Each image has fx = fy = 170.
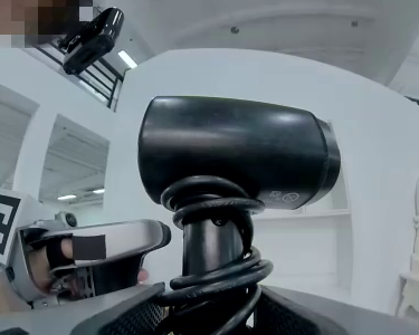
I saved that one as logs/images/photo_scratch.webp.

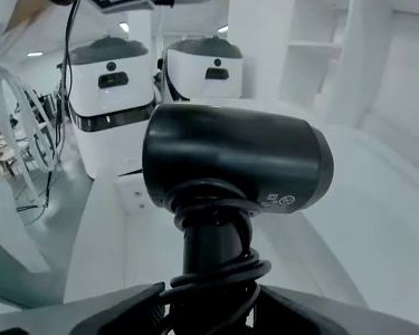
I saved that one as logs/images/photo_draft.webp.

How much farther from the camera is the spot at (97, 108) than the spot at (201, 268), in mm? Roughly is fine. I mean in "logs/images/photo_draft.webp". Depth difference is 818 millimetres.
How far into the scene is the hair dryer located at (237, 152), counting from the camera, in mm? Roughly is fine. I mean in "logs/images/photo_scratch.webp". The camera is 104 millimetres from the hair dryer located at (237, 152).
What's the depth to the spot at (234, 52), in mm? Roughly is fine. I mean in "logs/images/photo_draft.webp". Its depth is about 1173 millimetres.
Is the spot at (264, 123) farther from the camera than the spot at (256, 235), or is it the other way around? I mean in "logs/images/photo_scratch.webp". The spot at (256, 235) is deeper.
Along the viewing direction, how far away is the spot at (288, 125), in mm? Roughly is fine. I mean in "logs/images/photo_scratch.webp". It's 110 millimetres away.
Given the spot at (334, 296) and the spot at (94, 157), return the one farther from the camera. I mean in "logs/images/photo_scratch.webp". The spot at (94, 157), it's more distant.
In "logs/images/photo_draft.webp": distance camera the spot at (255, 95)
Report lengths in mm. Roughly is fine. 1205 millimetres.
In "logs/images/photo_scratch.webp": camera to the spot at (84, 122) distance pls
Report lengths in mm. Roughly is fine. I'd say 1785 millimetres.
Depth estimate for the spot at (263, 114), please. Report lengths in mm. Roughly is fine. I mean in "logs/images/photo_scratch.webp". Roughly 113 millimetres.
